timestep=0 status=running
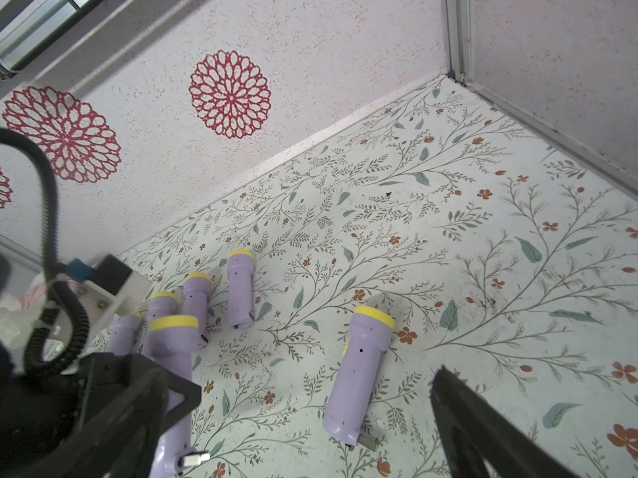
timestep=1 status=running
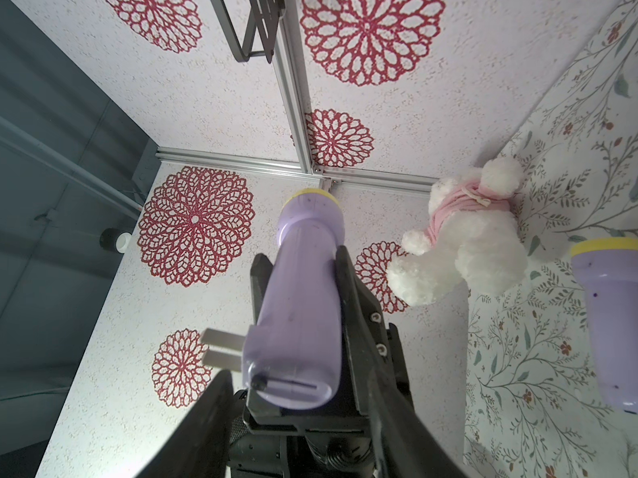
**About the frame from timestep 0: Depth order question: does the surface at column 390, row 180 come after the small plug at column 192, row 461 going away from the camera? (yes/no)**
yes

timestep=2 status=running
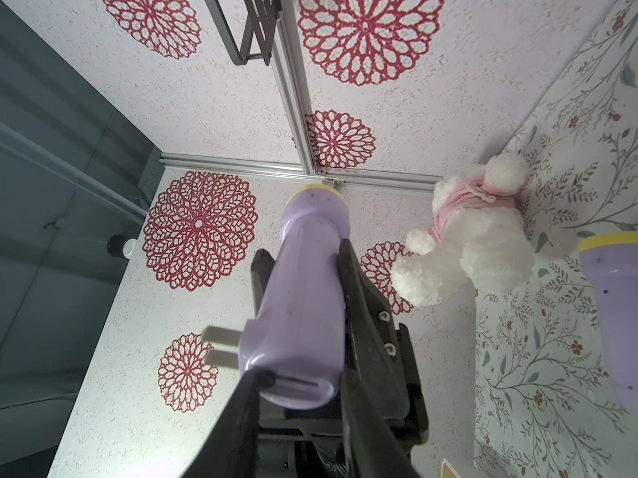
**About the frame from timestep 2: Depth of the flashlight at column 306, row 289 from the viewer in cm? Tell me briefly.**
Estimated at 10.9 cm.

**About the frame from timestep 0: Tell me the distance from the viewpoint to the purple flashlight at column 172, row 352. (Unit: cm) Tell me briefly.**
Approximately 24.9 cm.

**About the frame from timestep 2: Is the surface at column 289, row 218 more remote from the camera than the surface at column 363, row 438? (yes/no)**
yes

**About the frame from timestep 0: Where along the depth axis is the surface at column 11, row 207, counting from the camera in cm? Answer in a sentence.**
That's 61.8 cm.

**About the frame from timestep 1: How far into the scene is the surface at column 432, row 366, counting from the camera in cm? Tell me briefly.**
Maybe 62.4 cm.

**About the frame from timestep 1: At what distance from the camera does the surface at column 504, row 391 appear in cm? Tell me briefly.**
About 41.9 cm from the camera.

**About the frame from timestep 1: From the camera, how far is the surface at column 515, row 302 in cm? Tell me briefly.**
Roughly 42.2 cm from the viewpoint.

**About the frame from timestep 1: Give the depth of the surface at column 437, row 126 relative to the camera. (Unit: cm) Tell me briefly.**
Close to 55.9 cm.

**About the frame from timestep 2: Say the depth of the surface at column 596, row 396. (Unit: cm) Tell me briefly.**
27.8 cm or so.

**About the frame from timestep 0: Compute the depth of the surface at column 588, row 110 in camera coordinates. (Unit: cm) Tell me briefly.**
About 38.7 cm from the camera.

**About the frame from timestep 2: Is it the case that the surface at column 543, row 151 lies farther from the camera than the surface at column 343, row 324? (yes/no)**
yes

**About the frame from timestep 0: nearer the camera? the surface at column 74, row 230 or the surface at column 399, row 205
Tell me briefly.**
Looks like the surface at column 399, row 205.

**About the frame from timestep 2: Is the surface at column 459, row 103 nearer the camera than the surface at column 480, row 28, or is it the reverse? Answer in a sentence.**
It looks like the surface at column 480, row 28 is nearer.

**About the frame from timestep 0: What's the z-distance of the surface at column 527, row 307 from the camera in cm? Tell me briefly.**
Depth: 28.5 cm.

